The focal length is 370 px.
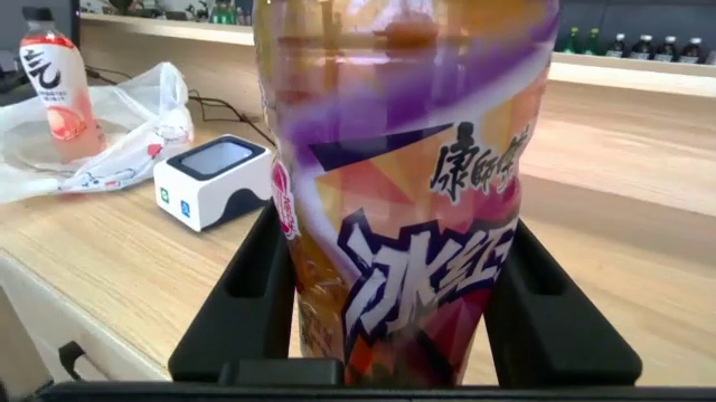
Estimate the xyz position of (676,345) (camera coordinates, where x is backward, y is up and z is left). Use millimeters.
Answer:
(-303, -121, -266)

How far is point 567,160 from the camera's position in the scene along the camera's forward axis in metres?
0.544

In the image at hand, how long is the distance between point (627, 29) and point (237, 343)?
222.6 centimetres

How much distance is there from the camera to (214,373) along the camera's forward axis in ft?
0.210

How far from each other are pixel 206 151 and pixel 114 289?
7.71 inches

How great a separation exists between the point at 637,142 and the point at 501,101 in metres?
0.559

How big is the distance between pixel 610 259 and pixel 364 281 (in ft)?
1.415

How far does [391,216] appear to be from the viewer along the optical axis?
0.070 meters

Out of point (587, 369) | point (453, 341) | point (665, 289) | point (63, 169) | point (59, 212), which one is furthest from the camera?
point (63, 169)

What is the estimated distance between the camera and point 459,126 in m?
0.063

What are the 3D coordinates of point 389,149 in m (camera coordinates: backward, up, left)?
(-0.063, 0.009, -0.006)

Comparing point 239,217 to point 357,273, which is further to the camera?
point 239,217

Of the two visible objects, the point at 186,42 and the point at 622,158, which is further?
the point at 186,42

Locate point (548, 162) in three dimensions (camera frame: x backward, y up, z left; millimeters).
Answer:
(-558, 59, -294)

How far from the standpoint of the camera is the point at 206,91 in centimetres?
90.1

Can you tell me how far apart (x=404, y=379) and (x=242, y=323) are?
0.145 ft

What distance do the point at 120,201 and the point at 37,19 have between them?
0.951 ft

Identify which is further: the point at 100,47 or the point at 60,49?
the point at 100,47

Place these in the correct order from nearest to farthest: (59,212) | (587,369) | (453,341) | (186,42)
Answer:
(587,369)
(453,341)
(59,212)
(186,42)

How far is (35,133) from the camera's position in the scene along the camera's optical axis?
58.9 centimetres

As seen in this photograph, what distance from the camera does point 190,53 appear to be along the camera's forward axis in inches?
33.92

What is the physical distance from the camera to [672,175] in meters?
0.492

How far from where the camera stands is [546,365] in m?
0.067
